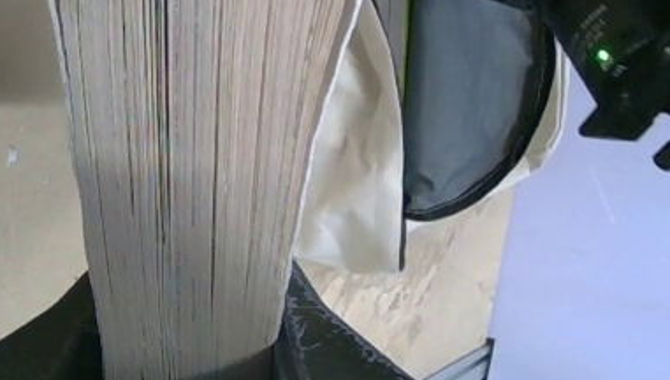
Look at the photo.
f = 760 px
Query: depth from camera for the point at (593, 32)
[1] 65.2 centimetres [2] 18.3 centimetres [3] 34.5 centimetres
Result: [3] 34.5 centimetres
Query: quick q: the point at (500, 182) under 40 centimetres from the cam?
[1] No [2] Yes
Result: [1] No
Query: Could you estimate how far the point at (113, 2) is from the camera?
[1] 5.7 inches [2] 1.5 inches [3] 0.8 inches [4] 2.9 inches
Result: [4] 2.9 inches
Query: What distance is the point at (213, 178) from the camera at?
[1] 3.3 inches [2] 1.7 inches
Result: [1] 3.3 inches
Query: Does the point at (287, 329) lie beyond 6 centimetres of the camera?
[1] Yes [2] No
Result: [1] Yes
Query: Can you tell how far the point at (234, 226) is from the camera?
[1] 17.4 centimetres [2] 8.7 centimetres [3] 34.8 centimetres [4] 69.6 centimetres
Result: [2] 8.7 centimetres
